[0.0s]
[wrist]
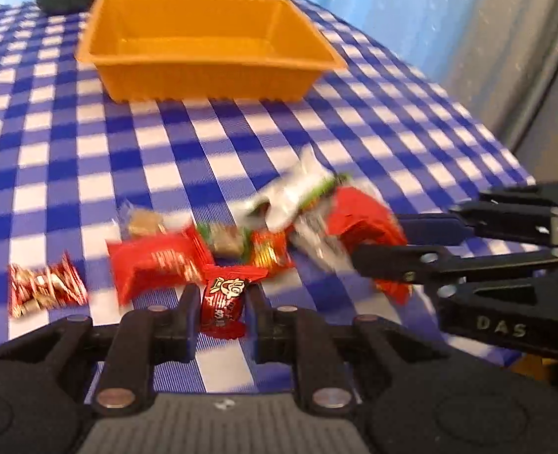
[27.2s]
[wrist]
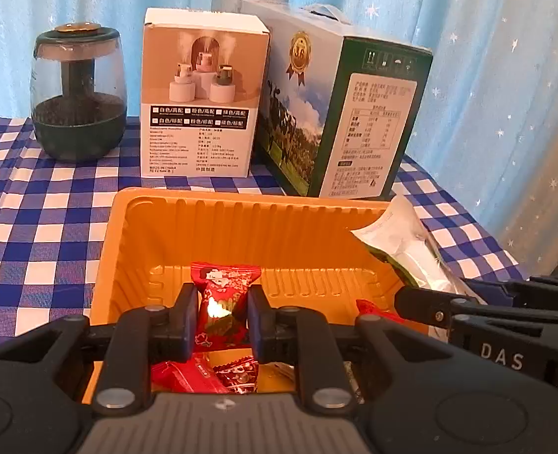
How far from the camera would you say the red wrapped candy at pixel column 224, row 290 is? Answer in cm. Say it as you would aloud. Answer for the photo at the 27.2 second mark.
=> Fifteen centimetres.
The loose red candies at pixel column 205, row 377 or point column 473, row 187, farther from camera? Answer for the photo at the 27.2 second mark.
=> Point column 473, row 187.
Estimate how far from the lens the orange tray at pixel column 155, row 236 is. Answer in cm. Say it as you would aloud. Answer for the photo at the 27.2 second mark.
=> Twenty-nine centimetres.
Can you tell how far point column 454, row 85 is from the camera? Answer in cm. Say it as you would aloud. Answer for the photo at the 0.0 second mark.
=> One hundred seventeen centimetres.
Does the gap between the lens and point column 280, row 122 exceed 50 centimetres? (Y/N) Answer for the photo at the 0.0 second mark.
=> N.
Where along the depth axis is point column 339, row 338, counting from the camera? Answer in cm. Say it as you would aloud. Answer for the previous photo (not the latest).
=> Nine centimetres.
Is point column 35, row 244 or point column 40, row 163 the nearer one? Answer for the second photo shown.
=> Point column 35, row 244.
